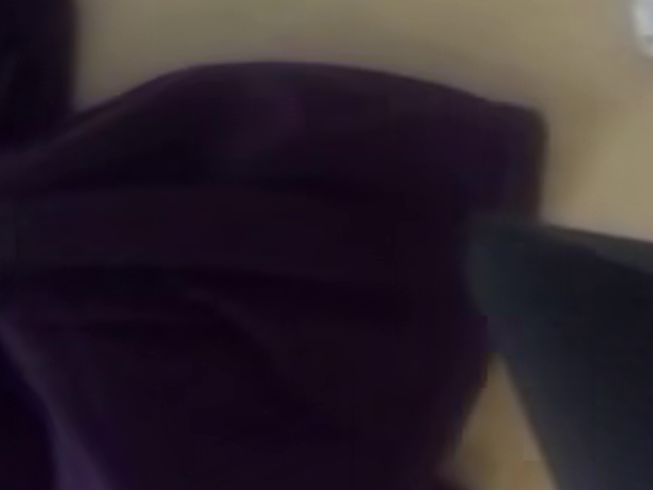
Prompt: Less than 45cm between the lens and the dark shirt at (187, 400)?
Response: yes

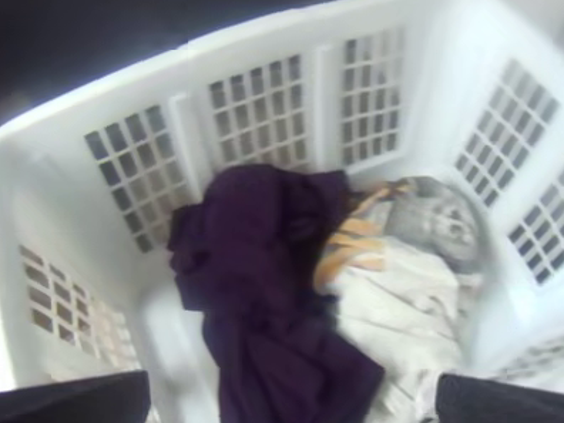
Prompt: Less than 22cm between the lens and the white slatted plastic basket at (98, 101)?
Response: no

